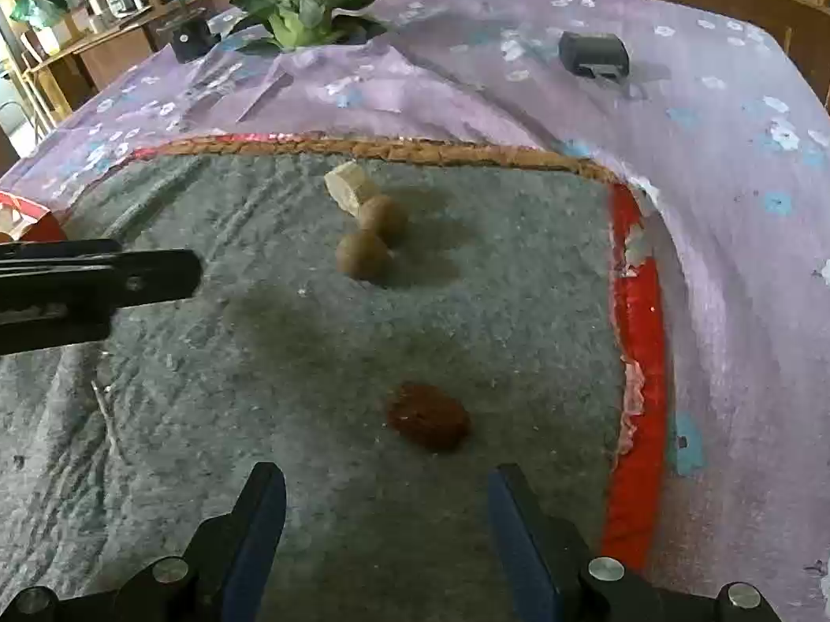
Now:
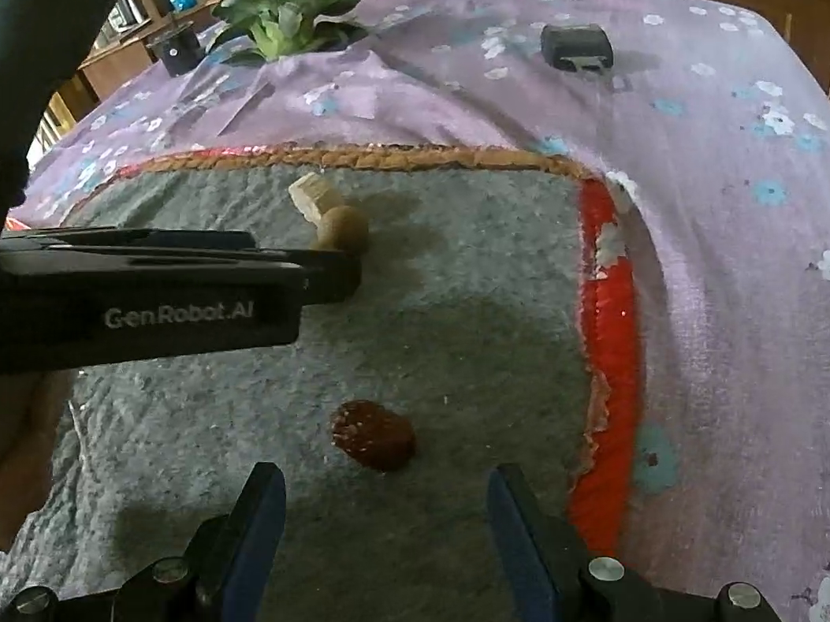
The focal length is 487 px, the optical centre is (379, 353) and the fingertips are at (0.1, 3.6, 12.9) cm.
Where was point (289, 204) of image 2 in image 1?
[322, 192]
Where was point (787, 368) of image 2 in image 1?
[796, 365]
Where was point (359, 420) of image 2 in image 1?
[413, 401]
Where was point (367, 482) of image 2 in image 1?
[420, 462]
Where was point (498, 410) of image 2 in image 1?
[541, 394]
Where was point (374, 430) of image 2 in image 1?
[427, 410]
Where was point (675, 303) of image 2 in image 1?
[696, 302]
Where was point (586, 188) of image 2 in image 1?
[615, 191]
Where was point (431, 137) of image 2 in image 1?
[458, 134]
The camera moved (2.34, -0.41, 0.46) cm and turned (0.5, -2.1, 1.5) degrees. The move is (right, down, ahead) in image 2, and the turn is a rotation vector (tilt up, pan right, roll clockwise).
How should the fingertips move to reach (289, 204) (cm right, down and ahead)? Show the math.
In image 1: (322, 192)
Lens distortion: small
With the camera's turn undone = (322, 192) rotated by (-0.5, 2.1, -1.5) degrees = (336, 199)
Parallax in x = 336 - 289 = 47 px
Pixels from centre = 336 - 379 = -43 px
Depth = (focal length · move right - pixels from centre · move ahead) / parallax = (487 · 2.34 - (-43) · 0.46) / 47 = (1139.58 - (-19.78)) / 47 = 1159.36 / 47 = 24.7 cm
Right of the camera ≈ -4.8 cm
Down from the camera ≈ -7.9 cm
Offset = (right, down, depth) - fingertips = (-4.8, -7.9, 24.7) - (0.1, 3.6, 12.9) = (-4.9, -11.5, 11.8) cm
Between the fingers? no
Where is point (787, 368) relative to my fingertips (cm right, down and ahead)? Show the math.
In image 1: (796, 365)
Lens distortion: too large to triangulate
Depth ≈ 13.0 cm
Right of the camera ≈ 14.8 cm
Down from the camera ≈ 0.5 cm
Offset = (right, down, depth) - fingertips = (14.8, 0.5, 13.0) - (0.1, 3.6, 12.9) = (14.7, -3.1, 0.1) cm
Between the fingers? no
